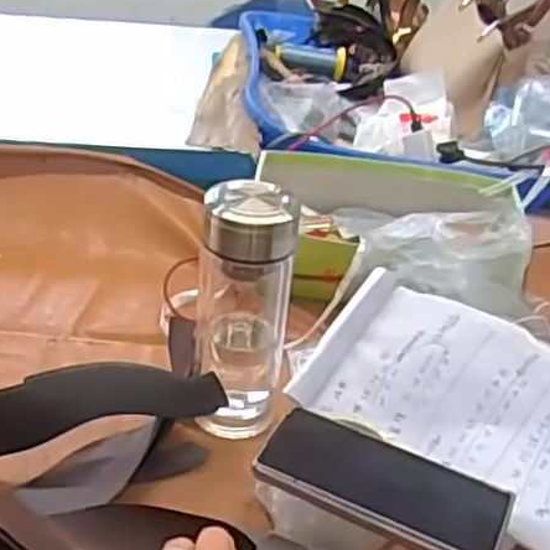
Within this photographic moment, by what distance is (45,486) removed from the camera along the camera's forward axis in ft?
1.866

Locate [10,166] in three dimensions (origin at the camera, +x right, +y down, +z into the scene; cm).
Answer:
(-30.9, -12.6, 93.7)

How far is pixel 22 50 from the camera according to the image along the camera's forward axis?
120.1cm

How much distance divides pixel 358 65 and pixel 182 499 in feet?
3.336

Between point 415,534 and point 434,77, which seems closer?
point 415,534

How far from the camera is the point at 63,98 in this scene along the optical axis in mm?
1126

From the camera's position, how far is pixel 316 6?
150.1cm

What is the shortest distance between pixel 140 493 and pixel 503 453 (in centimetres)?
26.3

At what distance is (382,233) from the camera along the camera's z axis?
750mm

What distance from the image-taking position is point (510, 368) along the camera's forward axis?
61.1 centimetres

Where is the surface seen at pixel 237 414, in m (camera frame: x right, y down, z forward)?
(-0.030, 0.109, 0.625)

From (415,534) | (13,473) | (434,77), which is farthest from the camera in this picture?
(434,77)

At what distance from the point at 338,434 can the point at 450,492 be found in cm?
8.6

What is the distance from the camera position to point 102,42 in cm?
128.7

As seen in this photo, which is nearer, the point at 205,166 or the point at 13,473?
the point at 13,473

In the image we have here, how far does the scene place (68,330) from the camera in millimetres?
787

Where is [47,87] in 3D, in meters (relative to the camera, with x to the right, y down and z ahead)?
(-0.319, -0.262, 1.133)

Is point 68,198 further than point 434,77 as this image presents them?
No

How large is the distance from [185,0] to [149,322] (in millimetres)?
1807

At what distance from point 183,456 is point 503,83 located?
892mm

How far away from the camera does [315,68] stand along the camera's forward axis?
1413 mm

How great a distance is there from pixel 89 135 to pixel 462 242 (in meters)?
0.585

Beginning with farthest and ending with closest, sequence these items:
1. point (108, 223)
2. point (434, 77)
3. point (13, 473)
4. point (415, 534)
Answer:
point (434, 77), point (108, 223), point (13, 473), point (415, 534)
